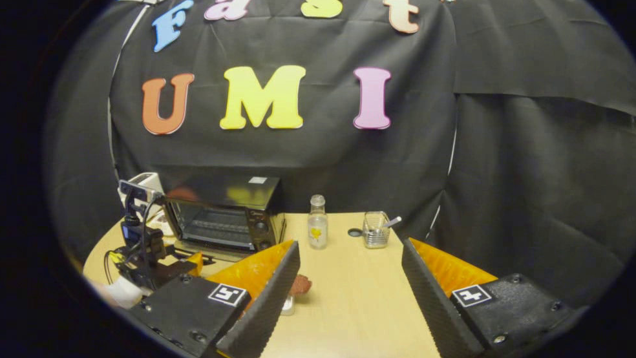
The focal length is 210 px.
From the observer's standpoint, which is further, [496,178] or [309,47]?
[309,47]

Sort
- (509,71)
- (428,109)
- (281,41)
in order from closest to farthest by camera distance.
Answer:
(509,71)
(281,41)
(428,109)

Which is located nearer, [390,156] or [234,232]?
[234,232]

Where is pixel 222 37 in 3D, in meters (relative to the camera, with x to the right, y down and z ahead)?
(-0.474, -0.698, 0.651)

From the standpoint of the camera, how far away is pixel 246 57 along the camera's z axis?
2.323 feet

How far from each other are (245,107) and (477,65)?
3.400 feet

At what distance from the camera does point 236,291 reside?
2.96 inches

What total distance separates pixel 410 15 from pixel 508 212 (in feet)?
3.678

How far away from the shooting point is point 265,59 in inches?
28.38

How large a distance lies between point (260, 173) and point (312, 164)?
0.231m

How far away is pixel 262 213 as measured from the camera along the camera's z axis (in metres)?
0.484

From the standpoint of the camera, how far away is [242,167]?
33.85 inches

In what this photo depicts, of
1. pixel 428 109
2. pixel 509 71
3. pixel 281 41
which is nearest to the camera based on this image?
pixel 509 71

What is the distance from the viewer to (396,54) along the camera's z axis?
712mm

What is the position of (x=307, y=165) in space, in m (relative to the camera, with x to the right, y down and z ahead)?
(-0.043, -0.062, 0.865)

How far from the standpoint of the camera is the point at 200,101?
0.743m

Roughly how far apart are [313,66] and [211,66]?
465 millimetres

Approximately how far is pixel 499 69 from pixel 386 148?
651mm

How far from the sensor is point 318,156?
0.855 meters

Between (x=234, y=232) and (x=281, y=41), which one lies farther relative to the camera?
(x=281, y=41)

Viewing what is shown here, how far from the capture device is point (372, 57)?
73.1 cm

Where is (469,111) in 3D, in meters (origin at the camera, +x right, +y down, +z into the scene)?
(0.679, -0.342, 0.709)

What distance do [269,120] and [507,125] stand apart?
3.123 feet
